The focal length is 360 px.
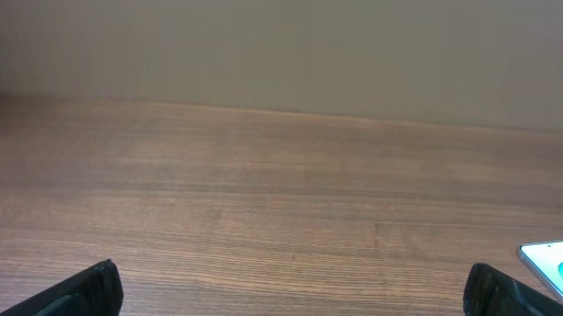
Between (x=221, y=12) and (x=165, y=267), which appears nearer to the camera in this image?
(x=165, y=267)

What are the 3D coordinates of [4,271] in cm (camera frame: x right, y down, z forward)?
(-23.0, 9.5, 30.7)

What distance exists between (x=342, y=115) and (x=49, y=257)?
1.496 feet

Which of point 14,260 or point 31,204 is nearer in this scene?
point 14,260

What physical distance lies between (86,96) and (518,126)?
2.497 feet

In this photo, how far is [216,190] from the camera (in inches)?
16.35

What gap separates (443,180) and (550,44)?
30.3 cm

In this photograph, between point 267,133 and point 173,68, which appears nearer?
point 267,133

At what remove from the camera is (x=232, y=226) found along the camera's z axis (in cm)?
36.5

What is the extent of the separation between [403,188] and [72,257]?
1.169 ft

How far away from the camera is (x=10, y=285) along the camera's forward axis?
0.970 feet

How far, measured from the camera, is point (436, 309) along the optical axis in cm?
28.6

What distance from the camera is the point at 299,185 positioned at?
1.411 ft

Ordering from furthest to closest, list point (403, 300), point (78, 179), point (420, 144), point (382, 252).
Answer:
1. point (420, 144)
2. point (78, 179)
3. point (382, 252)
4. point (403, 300)

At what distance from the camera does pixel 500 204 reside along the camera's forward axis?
1.353 feet

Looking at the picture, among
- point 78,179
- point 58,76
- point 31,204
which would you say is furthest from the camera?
point 58,76

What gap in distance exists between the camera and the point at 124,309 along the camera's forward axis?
279 mm

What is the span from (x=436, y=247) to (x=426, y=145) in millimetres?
227

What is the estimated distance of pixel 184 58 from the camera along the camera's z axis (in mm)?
588

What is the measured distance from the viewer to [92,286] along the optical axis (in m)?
0.09

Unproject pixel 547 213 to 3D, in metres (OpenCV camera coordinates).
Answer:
(0.313, 0.065, 0.401)

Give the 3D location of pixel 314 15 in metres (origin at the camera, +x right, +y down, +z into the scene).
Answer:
(0.050, -0.216, 0.536)

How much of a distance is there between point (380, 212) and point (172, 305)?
9.05 inches
